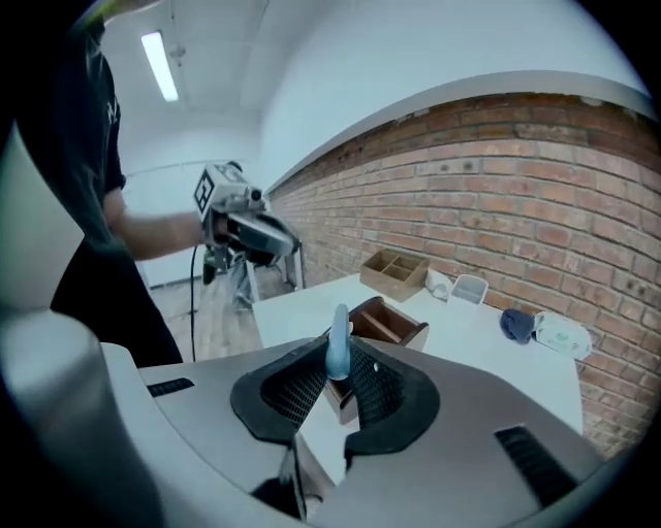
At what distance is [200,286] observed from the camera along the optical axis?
6.252 feet

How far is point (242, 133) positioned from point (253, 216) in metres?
3.580

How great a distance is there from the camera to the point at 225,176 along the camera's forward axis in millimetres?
195

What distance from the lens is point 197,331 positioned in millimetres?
1106

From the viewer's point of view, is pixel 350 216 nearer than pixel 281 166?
Yes

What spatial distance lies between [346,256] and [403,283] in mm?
598

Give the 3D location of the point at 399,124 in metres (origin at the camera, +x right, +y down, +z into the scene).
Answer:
(0.277, -0.585, 0.507)

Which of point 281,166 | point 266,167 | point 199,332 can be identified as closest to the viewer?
point 199,332

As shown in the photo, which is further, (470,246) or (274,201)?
(274,201)

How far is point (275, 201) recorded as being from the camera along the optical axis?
7.914 ft

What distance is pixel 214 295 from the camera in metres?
1.698

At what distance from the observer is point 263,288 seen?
2.031 meters

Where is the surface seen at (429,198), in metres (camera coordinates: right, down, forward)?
(0.351, -0.233, 0.502)

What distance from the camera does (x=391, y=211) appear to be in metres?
0.656

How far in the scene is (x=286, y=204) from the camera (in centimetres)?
190.1

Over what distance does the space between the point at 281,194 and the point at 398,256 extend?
202.7 cm

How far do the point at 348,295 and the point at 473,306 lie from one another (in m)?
0.366
